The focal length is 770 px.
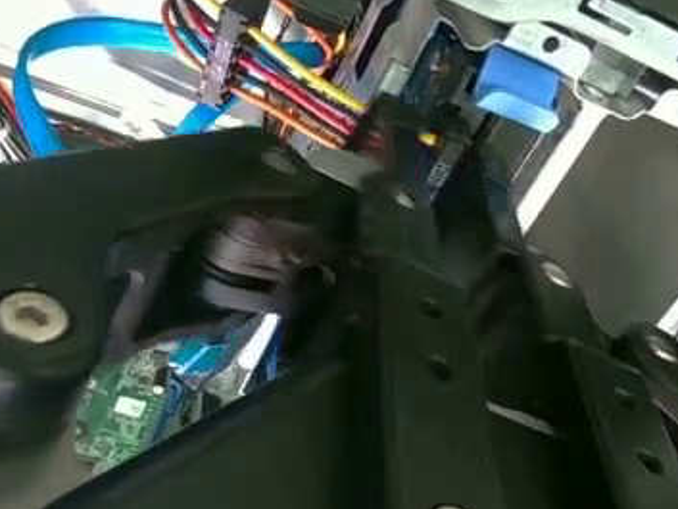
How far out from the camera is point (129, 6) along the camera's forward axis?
11.36 inches

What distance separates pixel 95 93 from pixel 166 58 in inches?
1.30

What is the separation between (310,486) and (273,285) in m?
0.042

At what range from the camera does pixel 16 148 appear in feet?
0.783

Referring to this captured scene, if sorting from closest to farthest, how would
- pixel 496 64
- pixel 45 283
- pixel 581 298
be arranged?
pixel 45 283 → pixel 581 298 → pixel 496 64

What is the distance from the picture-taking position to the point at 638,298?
20.0cm

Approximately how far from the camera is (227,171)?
0.102 m

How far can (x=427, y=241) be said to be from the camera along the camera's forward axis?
4.36 inches

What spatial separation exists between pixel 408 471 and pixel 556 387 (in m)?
0.036

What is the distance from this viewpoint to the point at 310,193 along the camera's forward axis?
0.108m

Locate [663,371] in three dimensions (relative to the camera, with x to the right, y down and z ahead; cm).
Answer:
(4.8, 1.7, 11.1)

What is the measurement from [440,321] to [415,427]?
0.020 metres

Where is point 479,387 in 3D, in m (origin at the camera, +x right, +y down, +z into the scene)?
(0.015, 0.014, 0.082)

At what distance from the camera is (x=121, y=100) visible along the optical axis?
1.016 feet

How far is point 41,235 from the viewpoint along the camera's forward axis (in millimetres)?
78

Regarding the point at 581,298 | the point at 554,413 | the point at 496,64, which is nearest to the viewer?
the point at 554,413

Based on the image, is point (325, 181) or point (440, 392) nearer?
point (440, 392)

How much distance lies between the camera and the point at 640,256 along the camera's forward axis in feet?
0.683

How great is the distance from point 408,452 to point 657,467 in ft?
0.107

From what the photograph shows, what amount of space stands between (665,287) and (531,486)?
0.408 ft

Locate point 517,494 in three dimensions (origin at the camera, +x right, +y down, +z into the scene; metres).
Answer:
(0.019, 0.025, 0.080)

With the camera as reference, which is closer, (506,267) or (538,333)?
(538,333)

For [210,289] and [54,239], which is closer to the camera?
[54,239]
